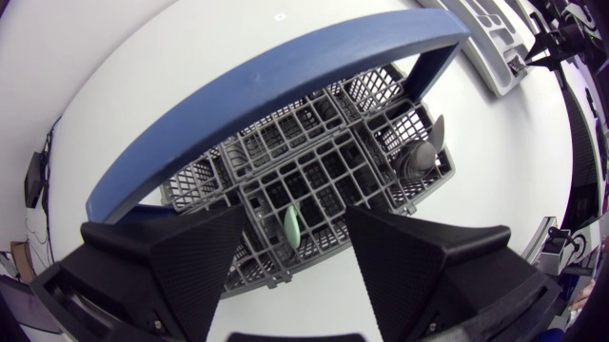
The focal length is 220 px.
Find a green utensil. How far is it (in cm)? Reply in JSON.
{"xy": [292, 226], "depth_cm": 12.0}
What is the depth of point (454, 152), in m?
0.251
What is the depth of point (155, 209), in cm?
12.0
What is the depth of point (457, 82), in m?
0.271
